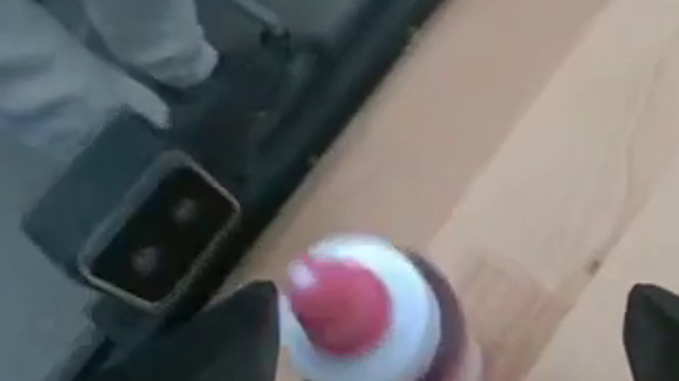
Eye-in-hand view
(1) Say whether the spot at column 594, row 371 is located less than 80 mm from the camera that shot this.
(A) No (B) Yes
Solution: A
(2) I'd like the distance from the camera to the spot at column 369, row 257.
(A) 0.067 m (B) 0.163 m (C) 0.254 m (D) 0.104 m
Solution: D
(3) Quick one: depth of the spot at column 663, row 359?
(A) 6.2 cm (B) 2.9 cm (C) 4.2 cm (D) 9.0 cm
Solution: D
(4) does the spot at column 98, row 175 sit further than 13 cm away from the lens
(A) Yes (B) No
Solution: A
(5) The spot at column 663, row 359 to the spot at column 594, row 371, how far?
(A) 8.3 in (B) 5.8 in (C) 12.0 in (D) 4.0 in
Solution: D
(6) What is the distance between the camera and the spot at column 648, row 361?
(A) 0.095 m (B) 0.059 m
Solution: A
